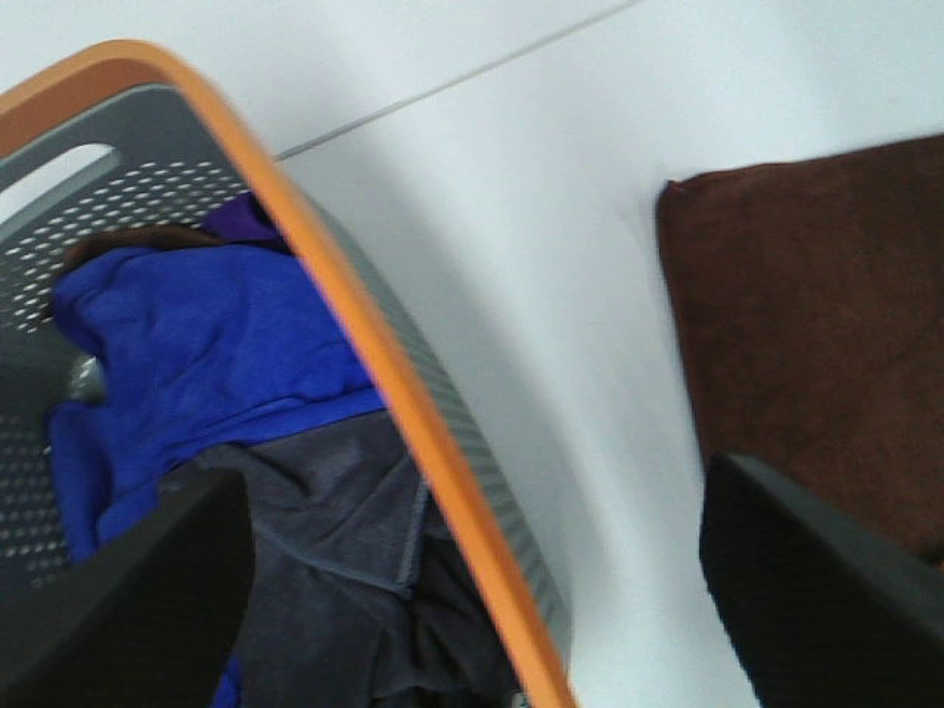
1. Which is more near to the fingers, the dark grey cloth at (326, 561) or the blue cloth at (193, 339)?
dark grey cloth
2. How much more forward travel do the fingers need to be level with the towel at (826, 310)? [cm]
28.9
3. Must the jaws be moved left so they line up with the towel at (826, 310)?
no
